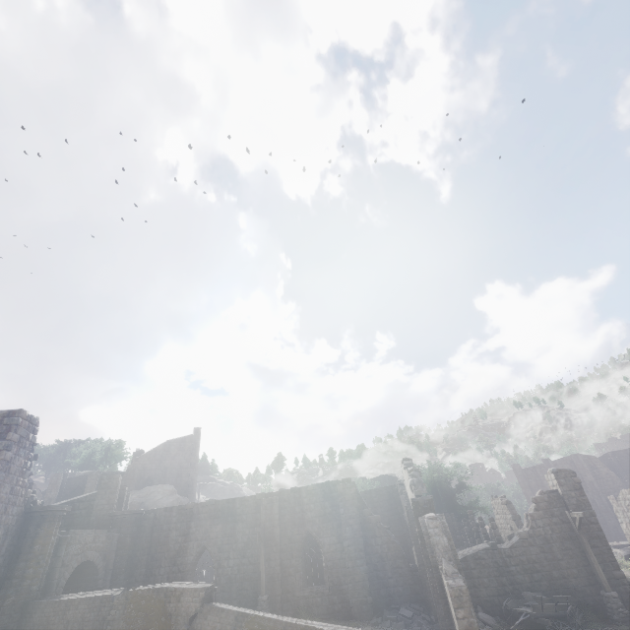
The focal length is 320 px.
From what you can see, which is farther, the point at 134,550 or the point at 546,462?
the point at 546,462

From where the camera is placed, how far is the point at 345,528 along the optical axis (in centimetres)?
2091

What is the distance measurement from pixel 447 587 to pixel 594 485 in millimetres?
58475

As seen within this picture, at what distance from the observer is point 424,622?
54.9 feet

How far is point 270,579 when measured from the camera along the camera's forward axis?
20.2m

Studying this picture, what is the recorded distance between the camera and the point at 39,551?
16.3 metres

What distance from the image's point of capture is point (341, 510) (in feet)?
70.3

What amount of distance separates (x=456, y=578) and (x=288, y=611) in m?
14.3

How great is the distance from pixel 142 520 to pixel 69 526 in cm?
459

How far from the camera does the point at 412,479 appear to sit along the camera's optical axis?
50.3 ft

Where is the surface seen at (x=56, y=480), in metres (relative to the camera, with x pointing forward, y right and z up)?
(46.47, -38.12, -24.47)

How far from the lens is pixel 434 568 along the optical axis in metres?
11.6

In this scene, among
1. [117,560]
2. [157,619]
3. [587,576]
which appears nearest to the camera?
[157,619]

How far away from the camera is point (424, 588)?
18359mm

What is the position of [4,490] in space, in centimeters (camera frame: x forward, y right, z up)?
(1521, -1500, -848)

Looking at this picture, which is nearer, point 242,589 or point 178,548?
point 242,589

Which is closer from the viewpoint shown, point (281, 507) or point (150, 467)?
point (281, 507)

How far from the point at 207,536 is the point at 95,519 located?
8146mm

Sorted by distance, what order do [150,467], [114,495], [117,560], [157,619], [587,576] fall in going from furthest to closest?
[150,467] > [114,495] > [117,560] > [587,576] > [157,619]

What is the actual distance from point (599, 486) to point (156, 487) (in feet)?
226

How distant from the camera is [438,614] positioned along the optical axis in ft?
44.1

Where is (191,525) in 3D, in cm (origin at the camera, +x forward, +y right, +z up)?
(2295, -900, -1531)

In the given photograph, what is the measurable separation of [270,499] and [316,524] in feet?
11.9
